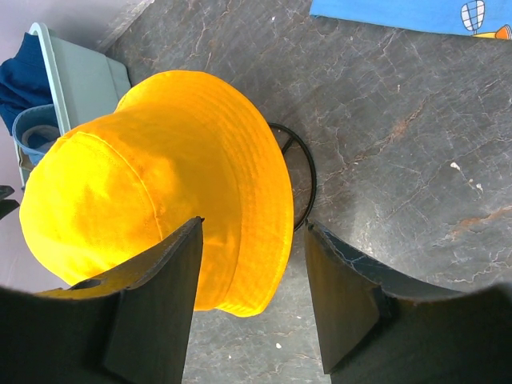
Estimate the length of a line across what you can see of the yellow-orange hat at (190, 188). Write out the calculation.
Actual span: about 19.2 cm
Edges: (42, 159), (292, 209)
Span in the image = sqrt((292 - 42)^2 + (209 - 159)^2) = 255 px
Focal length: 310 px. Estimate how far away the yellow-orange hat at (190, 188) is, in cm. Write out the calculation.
Depth = focal length * actual span / span in the image = 310 * 19.2 / 255 = 23.3 cm
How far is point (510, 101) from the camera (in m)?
0.236
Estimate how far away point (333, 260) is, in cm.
9.4
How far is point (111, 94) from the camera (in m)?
0.516
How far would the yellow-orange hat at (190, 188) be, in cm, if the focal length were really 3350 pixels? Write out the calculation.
Depth = focal length * actual span / span in the image = 3350 * 19.2 / 255 = 252.2 cm
